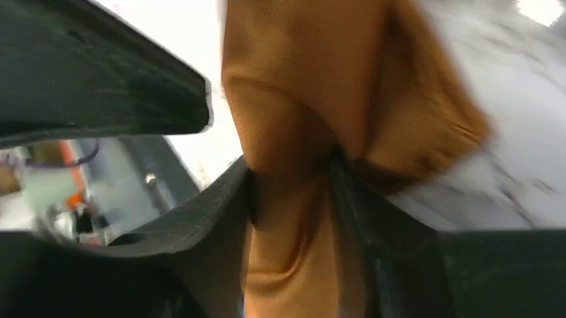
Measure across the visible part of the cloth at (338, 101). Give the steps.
Actual span: about 6.7 cm
Edge pixels: (232, 112), (463, 89)
Span in pixels = sqrt((463 - 232)^2 + (112 - 89)^2) = 232 px
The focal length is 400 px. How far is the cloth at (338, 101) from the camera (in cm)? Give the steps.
Depth = focal length * actual span / span in pixels = 400 * 6.7 / 232 = 11.6 cm
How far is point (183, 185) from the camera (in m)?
0.328
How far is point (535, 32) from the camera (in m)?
0.086
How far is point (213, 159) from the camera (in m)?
0.258
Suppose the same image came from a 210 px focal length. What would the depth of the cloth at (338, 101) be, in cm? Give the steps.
Depth = focal length * actual span / span in pixels = 210 * 6.7 / 232 = 6.1 cm
